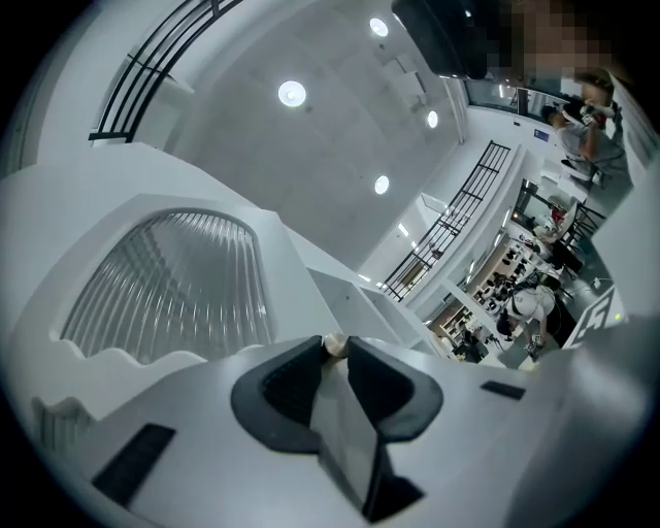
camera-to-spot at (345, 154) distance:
407 cm
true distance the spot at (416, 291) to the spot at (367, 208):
330 cm
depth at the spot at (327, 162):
406 cm
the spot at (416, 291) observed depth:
415 cm
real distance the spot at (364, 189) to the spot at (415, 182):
223 cm
